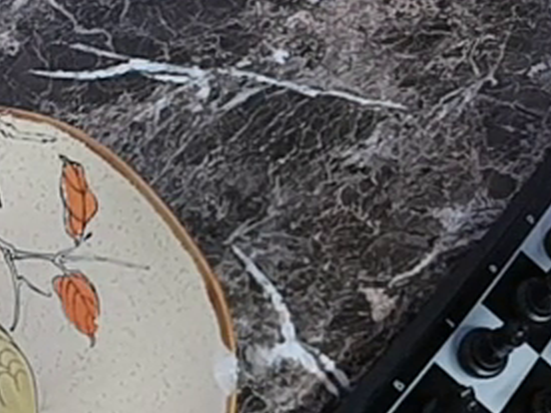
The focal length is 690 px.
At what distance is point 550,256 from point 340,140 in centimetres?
10.3

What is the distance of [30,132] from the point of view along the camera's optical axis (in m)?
0.255

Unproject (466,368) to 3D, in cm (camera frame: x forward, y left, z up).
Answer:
(24.0, -7.0, -5.9)

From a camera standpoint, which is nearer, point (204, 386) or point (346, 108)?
point (204, 386)

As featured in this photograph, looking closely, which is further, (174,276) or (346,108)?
(346,108)

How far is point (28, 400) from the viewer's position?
22.2cm

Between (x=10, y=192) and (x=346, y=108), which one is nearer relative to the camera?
(x=10, y=192)

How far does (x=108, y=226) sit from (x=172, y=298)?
3.8 centimetres

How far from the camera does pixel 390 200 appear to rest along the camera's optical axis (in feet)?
0.951

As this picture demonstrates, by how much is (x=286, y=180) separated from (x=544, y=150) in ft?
0.425

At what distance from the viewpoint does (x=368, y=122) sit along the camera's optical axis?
307 mm

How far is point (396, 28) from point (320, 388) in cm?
18.6

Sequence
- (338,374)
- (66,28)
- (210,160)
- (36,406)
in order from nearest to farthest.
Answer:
(36,406) < (338,374) < (210,160) < (66,28)

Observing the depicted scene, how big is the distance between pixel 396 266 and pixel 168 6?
165mm

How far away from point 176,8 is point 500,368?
0.220 metres

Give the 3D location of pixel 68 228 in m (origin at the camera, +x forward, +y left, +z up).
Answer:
(0.250, 0.078, -0.008)

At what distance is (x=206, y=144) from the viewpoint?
289 millimetres

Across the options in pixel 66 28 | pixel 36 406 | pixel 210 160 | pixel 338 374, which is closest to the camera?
pixel 36 406

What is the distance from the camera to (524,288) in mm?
252

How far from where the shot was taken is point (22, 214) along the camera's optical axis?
25.1 centimetres

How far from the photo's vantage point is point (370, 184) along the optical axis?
0.959 feet

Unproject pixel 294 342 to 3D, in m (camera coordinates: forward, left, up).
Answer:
(0.256, -0.007, -0.051)

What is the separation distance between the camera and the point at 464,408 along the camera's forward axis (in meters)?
0.218
